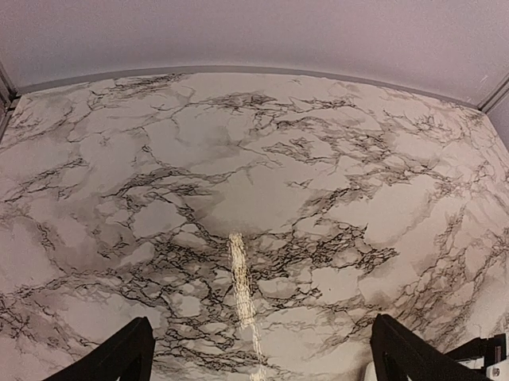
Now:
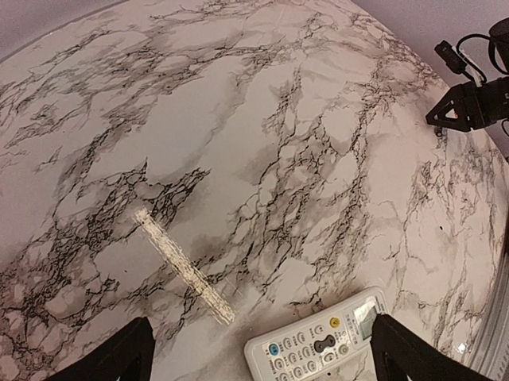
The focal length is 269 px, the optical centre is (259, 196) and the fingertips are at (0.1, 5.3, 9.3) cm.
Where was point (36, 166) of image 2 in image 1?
[288, 181]
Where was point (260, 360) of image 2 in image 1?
out of view
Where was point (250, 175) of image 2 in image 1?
[418, 268]
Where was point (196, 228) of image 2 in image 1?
[380, 285]
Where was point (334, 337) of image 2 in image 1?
out of view
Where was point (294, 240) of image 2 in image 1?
[424, 321]
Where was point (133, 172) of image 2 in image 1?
[357, 228]
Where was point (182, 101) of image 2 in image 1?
[396, 195]
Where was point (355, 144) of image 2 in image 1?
[477, 277]
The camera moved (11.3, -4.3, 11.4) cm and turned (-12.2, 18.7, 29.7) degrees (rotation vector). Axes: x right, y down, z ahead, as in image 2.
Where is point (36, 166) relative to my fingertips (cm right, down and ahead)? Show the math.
In image 1: (288, 181)
Lens distortion: too large to triangulate
Depth ≈ 19.0 cm
Right of the camera ≈ -20.8 cm
Down from the camera ≈ -2.8 cm
From the fingertips = (right, down, depth) - fingertips = (-20.8, -2.8, 19.0) - (0.1, 5.3, 9.3) = (-20.9, -8.1, 9.7) cm
Would closing now pinch that exact spot? no
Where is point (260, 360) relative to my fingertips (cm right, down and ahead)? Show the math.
In image 1: out of view, so can't triangulate
Depth ≈ 16.5 cm
Right of the camera ≈ 0.1 cm
Down from the camera ≈ 11.6 cm
From the fingertips = (right, down, depth) - fingertips = (0.1, 11.6, 16.5) - (0.1, 5.3, 9.3) = (0.0, 6.3, 7.2) cm
Would closing now pinch that exact spot? no
